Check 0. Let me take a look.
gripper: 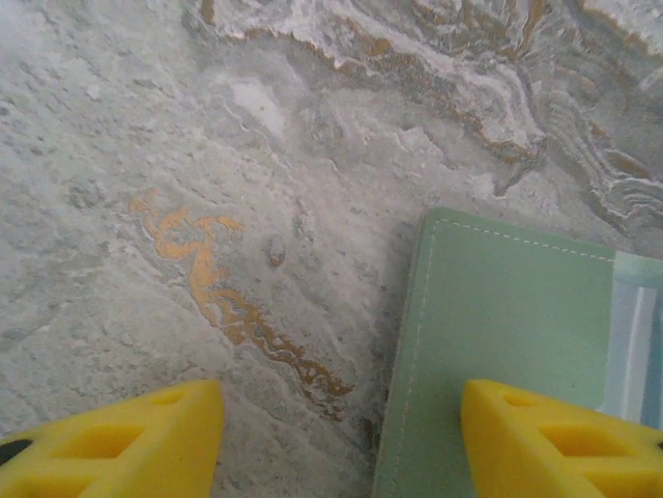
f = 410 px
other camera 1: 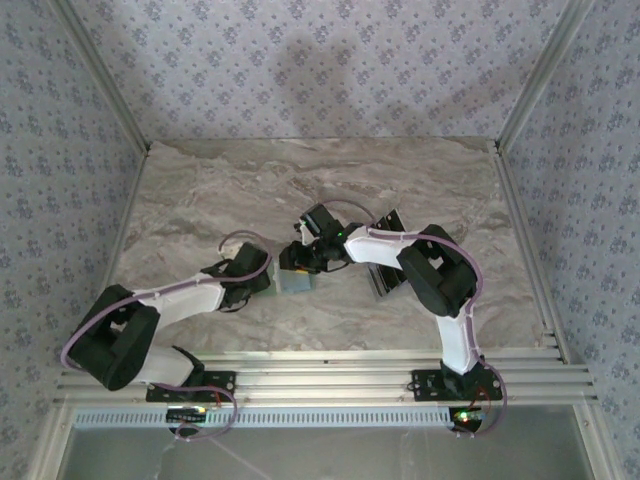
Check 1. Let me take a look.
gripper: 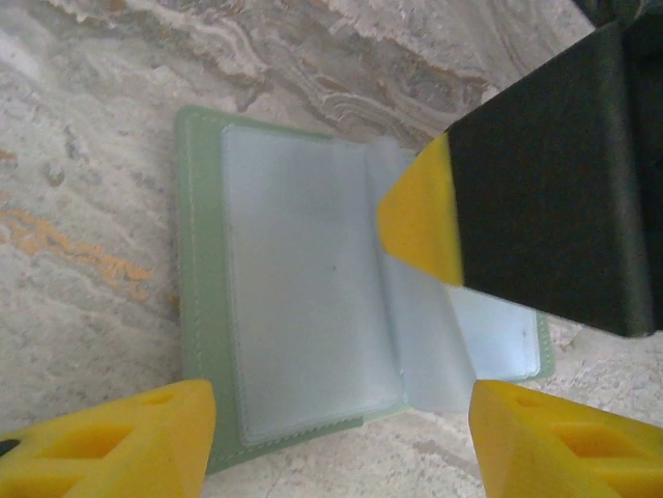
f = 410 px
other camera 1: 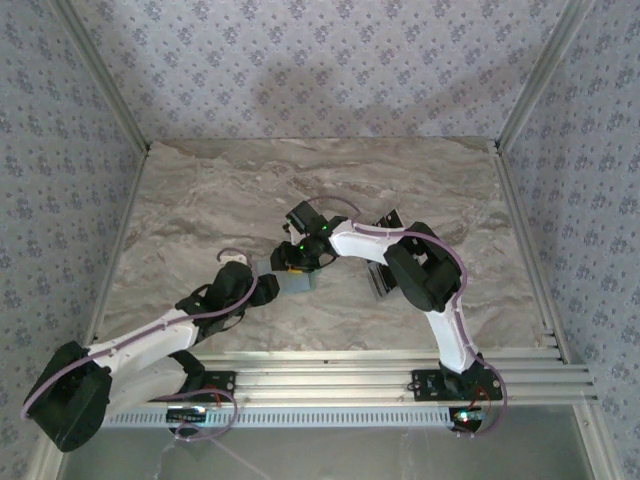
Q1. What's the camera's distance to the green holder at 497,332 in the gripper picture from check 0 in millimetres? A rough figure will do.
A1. 98 mm

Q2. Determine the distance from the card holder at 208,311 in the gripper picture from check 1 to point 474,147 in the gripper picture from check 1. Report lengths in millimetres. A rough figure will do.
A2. 87 mm

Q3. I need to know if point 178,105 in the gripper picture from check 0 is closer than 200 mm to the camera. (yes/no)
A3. yes

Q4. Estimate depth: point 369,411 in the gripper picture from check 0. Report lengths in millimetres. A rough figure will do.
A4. 103 mm

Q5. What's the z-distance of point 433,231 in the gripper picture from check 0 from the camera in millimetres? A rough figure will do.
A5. 98 mm

